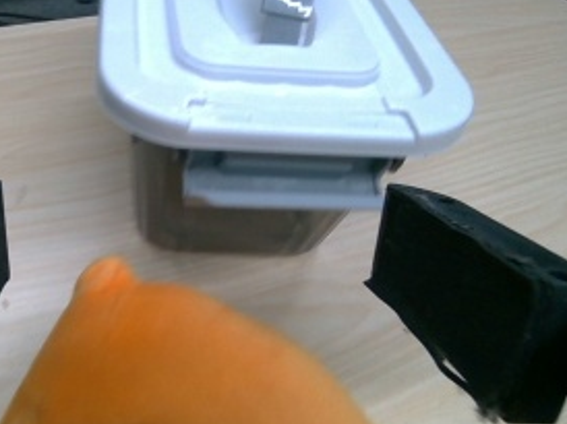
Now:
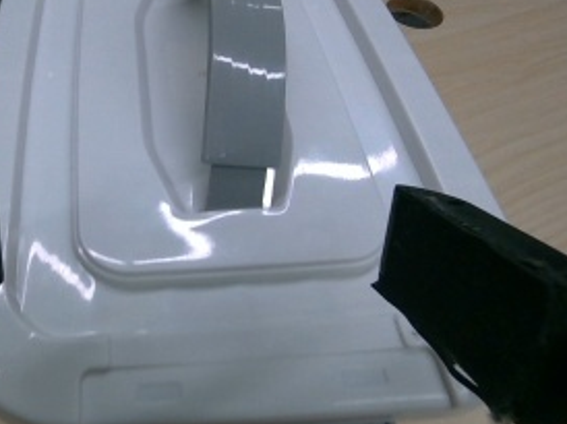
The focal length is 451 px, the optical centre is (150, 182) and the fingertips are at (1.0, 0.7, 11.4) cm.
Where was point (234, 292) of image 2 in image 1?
[280, 86]
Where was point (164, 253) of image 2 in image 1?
[235, 59]
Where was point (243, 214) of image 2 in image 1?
[285, 47]
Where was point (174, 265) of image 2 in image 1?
[242, 64]
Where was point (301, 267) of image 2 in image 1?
[324, 75]
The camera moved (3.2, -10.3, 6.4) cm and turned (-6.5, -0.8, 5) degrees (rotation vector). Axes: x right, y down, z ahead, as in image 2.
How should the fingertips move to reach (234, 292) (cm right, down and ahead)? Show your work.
Match in image 1: (280, 86)
Lens distortion: small
Corrected for the turn = (280, 86) rotated by (6.5, 0.8, -5) degrees = (280, 19)
Shift in y = 19 - 292 = -273 px
Pixels from centre = 19 - 182 = -163 px
Depth = (focal length * move down - pixels from centre * move ahead) / shift = (451 * (-10.3) - (-163) * 6.4) / (-273) = (-4645.3 - (-1043.2)) / (-273) = -3602.1 / (-273) = 13.2 cm
Right of the camera = (x - centre x) * depth / focal length = (234 - 150) * 13.2 / 451 = 2.5 cm
Down from the camera = (y - centre y) * depth / focal length = (292 - 182) * 13.2 / 451 = 3.2 cm
Offset = (right, down, depth) - fingertips = (2.5, 3.2, 13.2) - (1.0, 0.7, 11.4) = (1.5, 2.5, 1.8) cm
Would closing now pinch that exact spot? no
